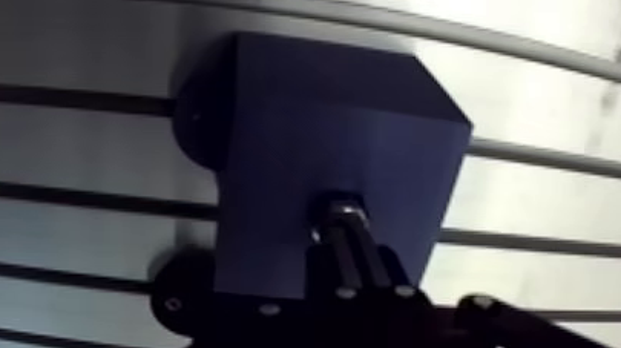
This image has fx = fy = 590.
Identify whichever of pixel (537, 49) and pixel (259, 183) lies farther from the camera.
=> pixel (537, 49)
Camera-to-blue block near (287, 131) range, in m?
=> 0.175
